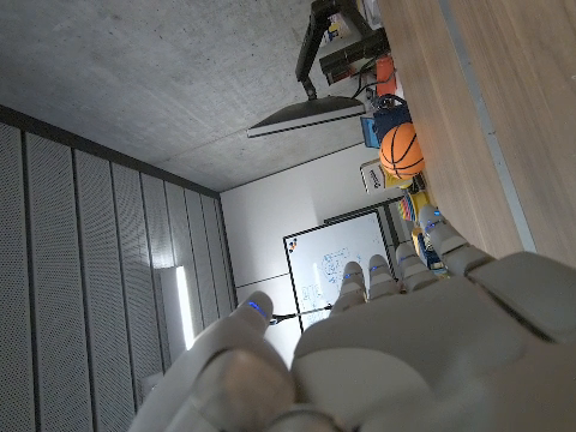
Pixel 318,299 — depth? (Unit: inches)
78.9 in from the camera.
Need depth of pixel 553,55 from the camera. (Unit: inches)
It's 5.2 in away.
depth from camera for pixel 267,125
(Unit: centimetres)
Its depth is about 83.8 cm.
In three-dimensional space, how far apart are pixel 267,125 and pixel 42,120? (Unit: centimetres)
Around 132.9 cm, point to point.
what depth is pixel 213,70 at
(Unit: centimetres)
137.1 cm from the camera.
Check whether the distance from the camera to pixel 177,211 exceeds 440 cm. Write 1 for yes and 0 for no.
0
